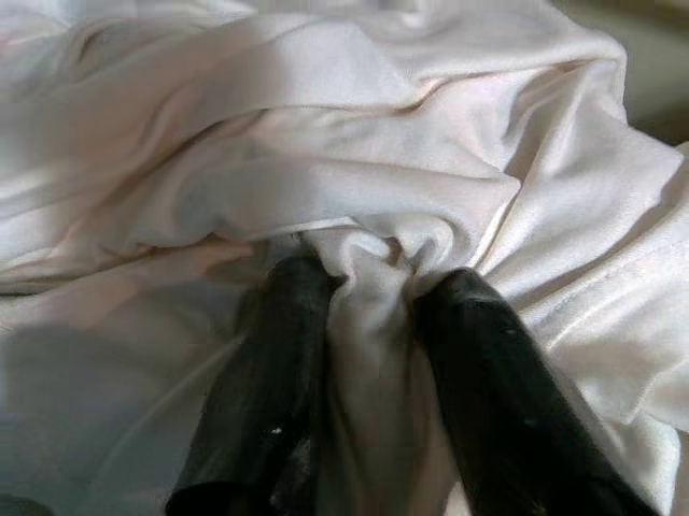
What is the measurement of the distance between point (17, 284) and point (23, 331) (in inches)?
0.46

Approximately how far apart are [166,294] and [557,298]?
87 millimetres

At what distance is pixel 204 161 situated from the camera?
0.089 meters

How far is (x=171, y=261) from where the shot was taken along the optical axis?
9.7cm

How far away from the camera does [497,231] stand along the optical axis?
0.320 ft

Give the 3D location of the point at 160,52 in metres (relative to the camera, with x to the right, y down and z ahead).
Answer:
(-0.040, -0.045, 0.097)

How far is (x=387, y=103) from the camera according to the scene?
95 mm

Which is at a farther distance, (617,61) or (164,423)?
(617,61)

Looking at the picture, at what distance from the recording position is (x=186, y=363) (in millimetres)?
93

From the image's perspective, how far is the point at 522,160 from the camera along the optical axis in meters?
0.107

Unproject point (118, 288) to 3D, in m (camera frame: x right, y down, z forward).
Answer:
(-0.050, 0.008, 0.097)

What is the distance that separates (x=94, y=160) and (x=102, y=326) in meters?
0.037

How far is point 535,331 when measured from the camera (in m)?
0.094

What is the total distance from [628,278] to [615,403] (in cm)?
2.8

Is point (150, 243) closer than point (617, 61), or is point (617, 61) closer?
point (150, 243)

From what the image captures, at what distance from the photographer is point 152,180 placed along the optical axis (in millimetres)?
94

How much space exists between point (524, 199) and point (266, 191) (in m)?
0.060

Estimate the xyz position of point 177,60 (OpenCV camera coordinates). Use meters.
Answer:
(-0.036, -0.042, 0.095)

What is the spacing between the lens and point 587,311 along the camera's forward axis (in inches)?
3.81

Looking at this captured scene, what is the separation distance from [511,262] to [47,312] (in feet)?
0.343
